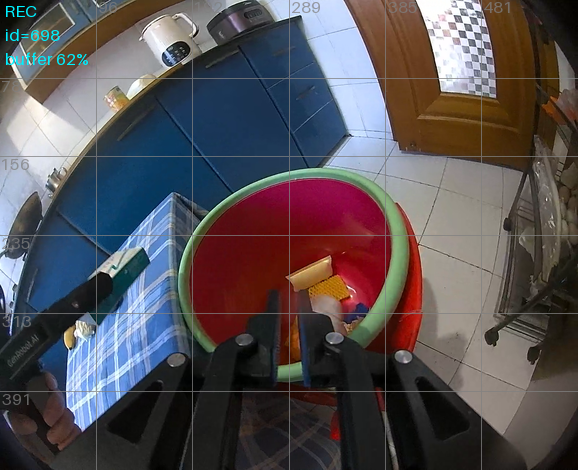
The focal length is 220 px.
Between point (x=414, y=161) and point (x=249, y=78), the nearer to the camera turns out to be point (x=249, y=78).
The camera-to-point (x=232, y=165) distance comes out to 0.78 m.
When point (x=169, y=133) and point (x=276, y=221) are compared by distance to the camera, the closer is point (x=276, y=221).
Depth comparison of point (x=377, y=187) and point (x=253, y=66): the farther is point (x=253, y=66).
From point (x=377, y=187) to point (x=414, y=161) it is 0.90 m.
